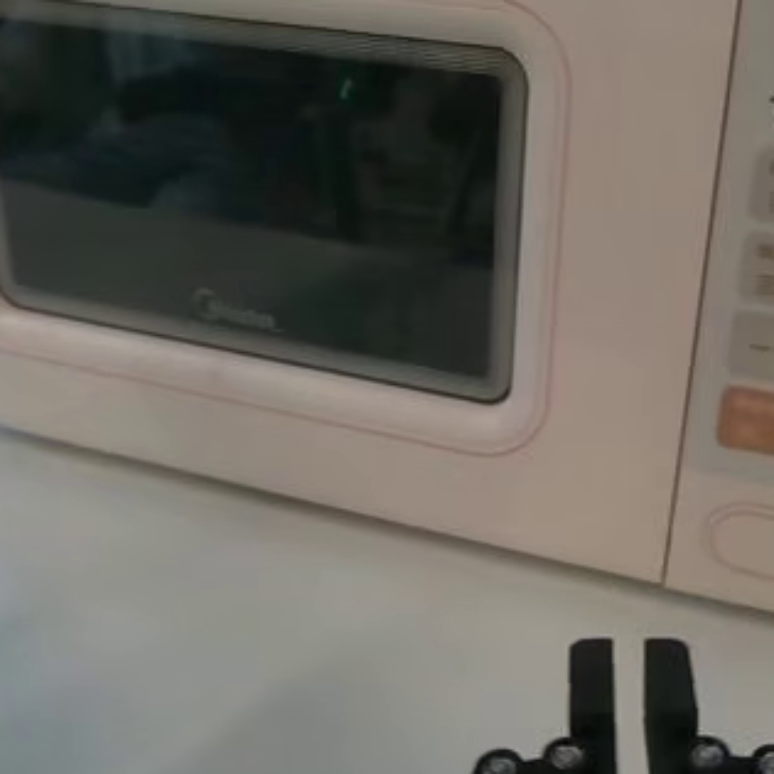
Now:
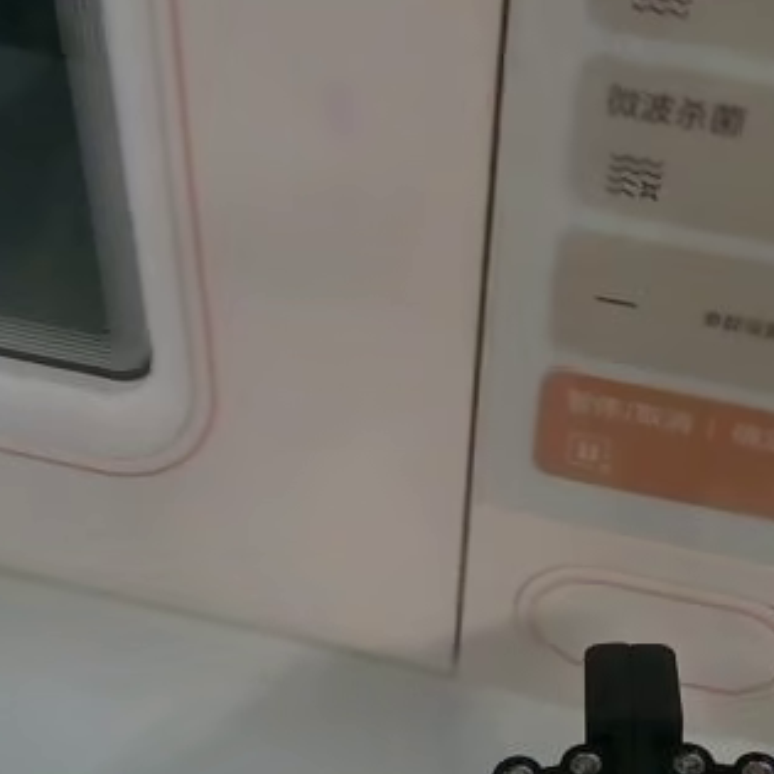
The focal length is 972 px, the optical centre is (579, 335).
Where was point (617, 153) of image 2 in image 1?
[762, 274]
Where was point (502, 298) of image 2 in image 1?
[704, 347]
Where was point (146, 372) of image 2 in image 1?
[505, 398]
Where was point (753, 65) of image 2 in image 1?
out of view
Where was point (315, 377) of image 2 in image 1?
[603, 394]
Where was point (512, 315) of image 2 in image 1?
[709, 356]
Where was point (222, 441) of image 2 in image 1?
[545, 434]
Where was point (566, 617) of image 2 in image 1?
[731, 540]
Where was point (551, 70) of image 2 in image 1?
[732, 237]
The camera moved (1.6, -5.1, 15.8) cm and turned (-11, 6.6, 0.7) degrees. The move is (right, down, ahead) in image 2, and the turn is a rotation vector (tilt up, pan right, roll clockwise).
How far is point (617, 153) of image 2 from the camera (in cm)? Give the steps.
Match in image 1: (762, 274)
Lens distortion: small
Corrected for the turn = (762, 274) rotated by (11, -6.6, -0.7) degrees = (650, 83)
Parallax in y = 83 − 153 = -70 px
Pixels from centre = 83 − 335 = -252 px
Depth = (focal length × move down − pixels from centre × move ahead) / parallax = (972 × (-5.1) − (-252) × 15.8) / (-70) = (-4957.2 − (-3981.6)) / (-70) = -975.6 / (-70) = 13.9 cm
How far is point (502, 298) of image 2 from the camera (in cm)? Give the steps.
Match in image 1: (704, 347)
Lens distortion: small
Corrected for the turn = (704, 347) rotated by (11, -6.6, -0.7) degrees = (591, 158)
Parallax in y = 158 − 298 = -140 px
Pixels from centre = 158 − 335 = -177 px
Depth = (focal length × move down − pixels from centre × move ahead) / parallax = (972 × (-5.1) − (-177) × 15.8) / (-140) = (-4957.2 − (-2796.6)) / (-140) = -2160.6 / (-140) = 15.4 cm
